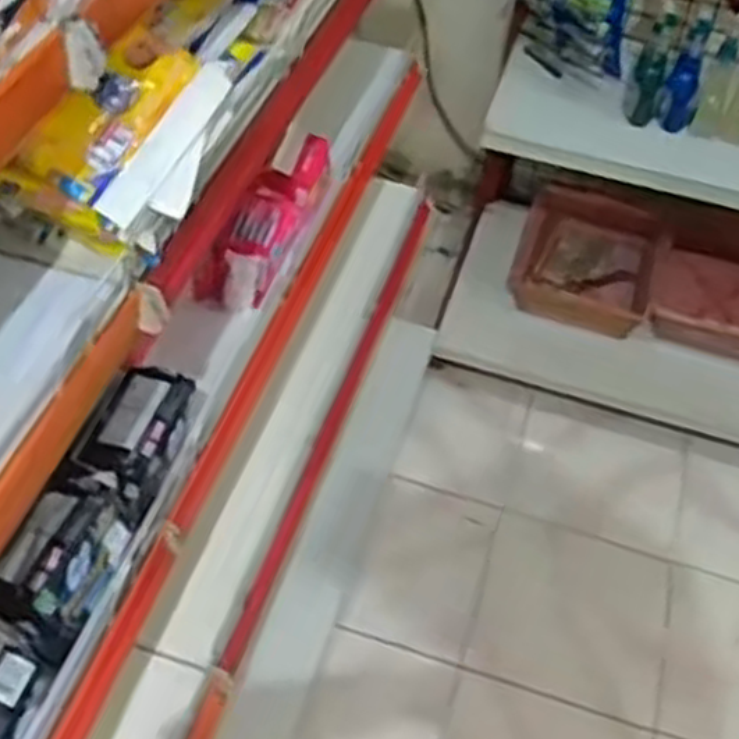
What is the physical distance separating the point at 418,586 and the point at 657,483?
0.46 metres

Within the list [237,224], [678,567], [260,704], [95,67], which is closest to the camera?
[95,67]

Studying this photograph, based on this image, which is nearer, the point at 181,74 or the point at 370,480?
the point at 181,74

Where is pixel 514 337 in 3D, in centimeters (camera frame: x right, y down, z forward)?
(25.9, -5.9, 183.6)

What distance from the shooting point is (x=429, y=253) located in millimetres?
2088

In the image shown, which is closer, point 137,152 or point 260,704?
point 137,152

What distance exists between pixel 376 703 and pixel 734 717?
0.53 m

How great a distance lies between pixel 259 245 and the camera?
41.34 inches

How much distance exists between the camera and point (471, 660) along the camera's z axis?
159.6 centimetres

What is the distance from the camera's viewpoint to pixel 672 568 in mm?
1700

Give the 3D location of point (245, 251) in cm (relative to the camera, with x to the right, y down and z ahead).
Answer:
(-12.6, -12.2, 104.6)

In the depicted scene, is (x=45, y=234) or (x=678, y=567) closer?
(x=45, y=234)

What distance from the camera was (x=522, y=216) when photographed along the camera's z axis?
2.03 m

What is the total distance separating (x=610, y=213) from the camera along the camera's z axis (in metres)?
2.01

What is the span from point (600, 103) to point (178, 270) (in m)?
0.88

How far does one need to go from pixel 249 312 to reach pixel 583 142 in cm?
75.8

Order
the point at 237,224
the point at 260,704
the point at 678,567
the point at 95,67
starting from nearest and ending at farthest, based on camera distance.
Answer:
1. the point at 95,67
2. the point at 237,224
3. the point at 260,704
4. the point at 678,567

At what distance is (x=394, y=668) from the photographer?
5.163ft

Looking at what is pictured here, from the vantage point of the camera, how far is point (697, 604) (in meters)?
1.68

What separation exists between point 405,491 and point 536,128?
632mm

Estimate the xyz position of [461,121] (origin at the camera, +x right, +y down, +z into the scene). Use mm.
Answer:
(195, -525, 2134)

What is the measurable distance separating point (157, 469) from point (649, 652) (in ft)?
3.35

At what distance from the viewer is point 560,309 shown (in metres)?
1.87
